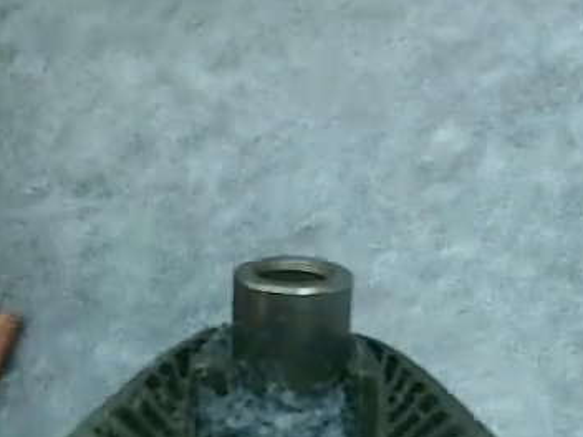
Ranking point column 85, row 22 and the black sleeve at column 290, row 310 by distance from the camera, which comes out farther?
Point column 85, row 22
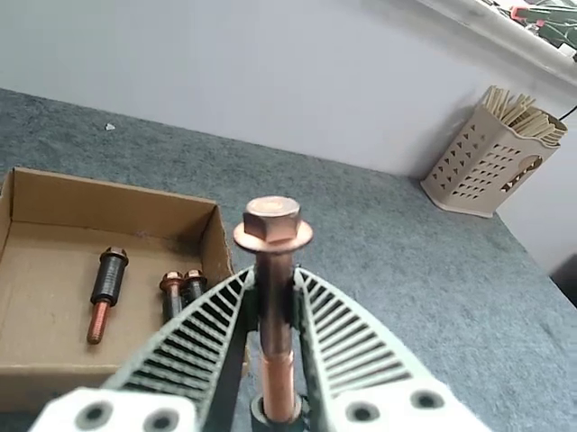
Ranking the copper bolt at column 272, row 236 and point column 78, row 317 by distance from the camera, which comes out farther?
Point column 78, row 317
